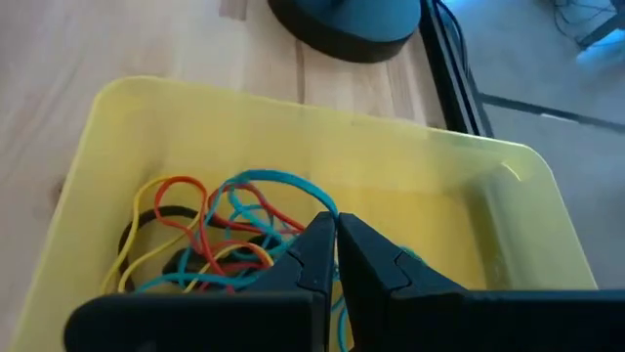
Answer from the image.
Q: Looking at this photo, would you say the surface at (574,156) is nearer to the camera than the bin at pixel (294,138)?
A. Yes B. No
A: B
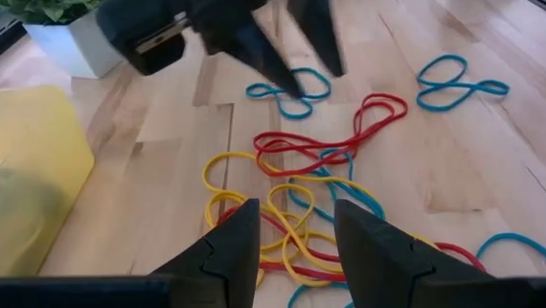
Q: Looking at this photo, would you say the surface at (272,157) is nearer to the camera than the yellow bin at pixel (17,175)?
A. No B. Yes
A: A
